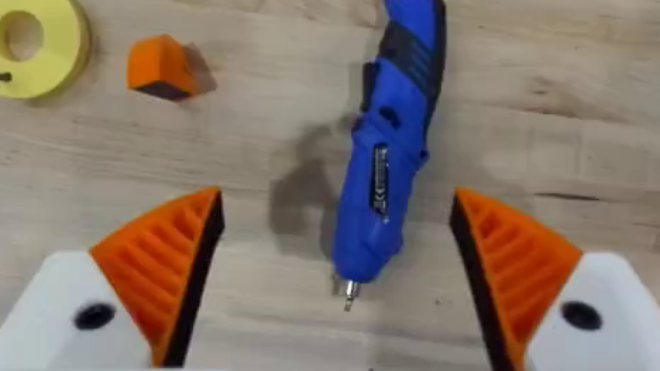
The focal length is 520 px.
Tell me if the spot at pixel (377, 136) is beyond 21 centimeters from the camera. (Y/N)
Y

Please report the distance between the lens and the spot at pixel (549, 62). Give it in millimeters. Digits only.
384

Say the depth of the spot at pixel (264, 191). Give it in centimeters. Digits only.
39.0

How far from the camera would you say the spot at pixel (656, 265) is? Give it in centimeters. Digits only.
39.6

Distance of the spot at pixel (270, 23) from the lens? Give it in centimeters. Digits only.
38.0

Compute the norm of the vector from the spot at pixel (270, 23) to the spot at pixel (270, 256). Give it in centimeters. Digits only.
17.5

